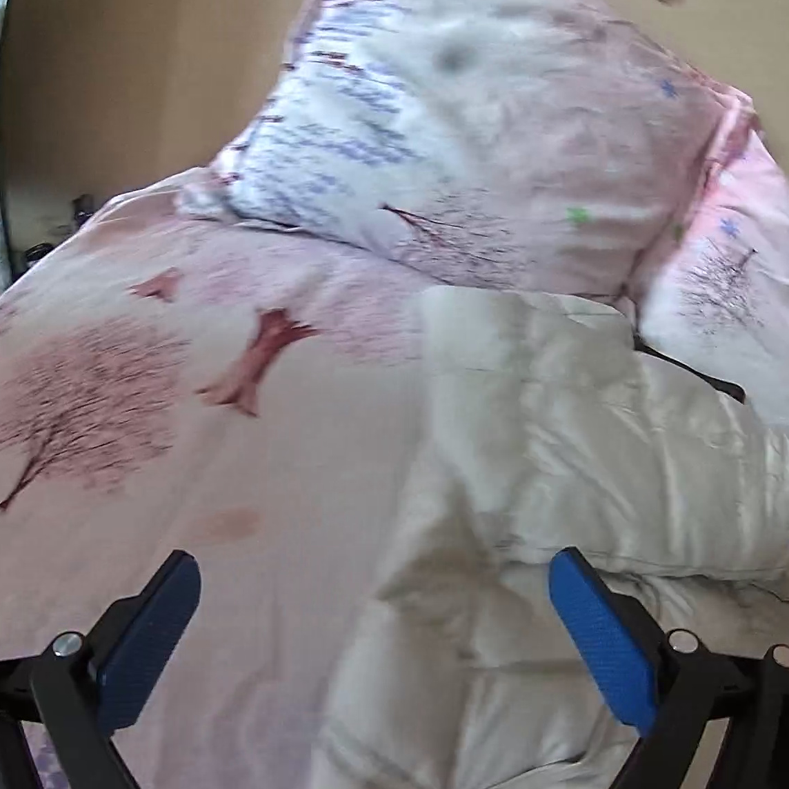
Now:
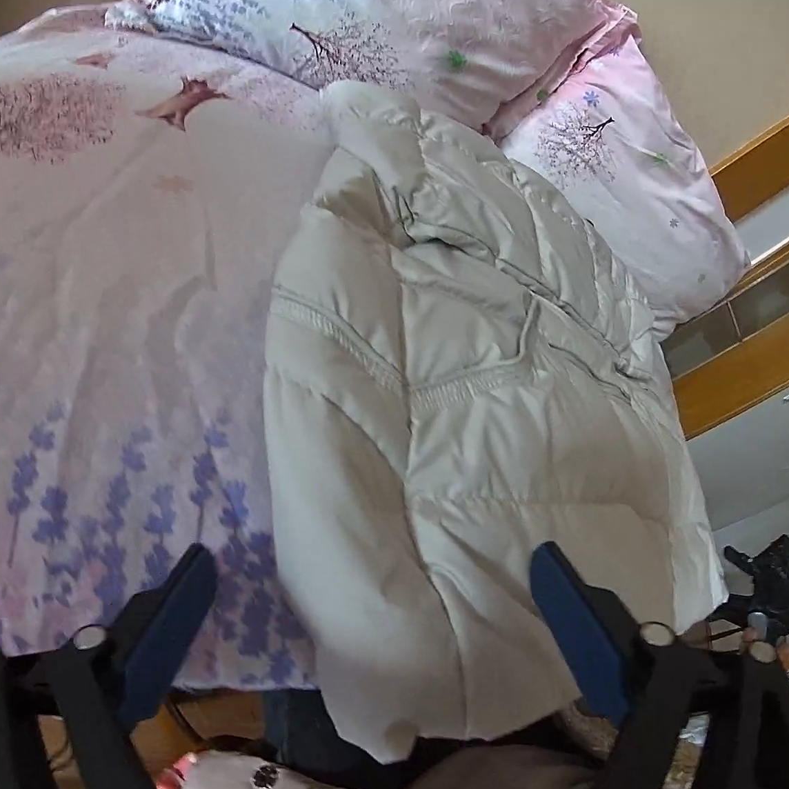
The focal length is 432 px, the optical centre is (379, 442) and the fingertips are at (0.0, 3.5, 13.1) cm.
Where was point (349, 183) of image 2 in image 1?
[426, 535]
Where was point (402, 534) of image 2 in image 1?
out of view
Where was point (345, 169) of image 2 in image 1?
[426, 498]
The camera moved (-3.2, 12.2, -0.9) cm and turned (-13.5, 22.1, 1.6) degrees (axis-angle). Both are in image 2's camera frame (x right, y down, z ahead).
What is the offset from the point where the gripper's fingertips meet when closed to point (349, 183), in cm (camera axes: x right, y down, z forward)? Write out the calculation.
In image 1: (426, 535)
Lens distortion: too large to triangulate
Depth ≈ 18.4 cm
Right of the camera ≈ -1.5 cm
Down from the camera ≈ -12.7 cm
From the fingertips = (right, down, depth) − fingertips = (-1.5, -12.7, 18.4) − (0.0, 3.5, 13.1) = (-1.5, -16.2, 5.3) cm
Between the fingers? no
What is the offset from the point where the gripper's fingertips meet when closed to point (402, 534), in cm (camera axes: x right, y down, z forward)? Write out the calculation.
In image 1: out of view, so can't triangulate
Depth ≈ 12.2 cm
Right of the camera = (x − centre x) × depth ÷ focal length = (402 − 379) × 12.2 ÷ 432 = 0.6 cm
Down from the camera = (y − centre y) × depth ÷ focal length = (534 − 442) × 12.2 ÷ 432 = 2.6 cm
From the fingertips = (right, down, depth) − fingertips = (0.6, 2.6, 12.2) − (0.0, 3.5, 13.1) = (0.6, -0.9, -0.9) cm
Between the fingers? maybe
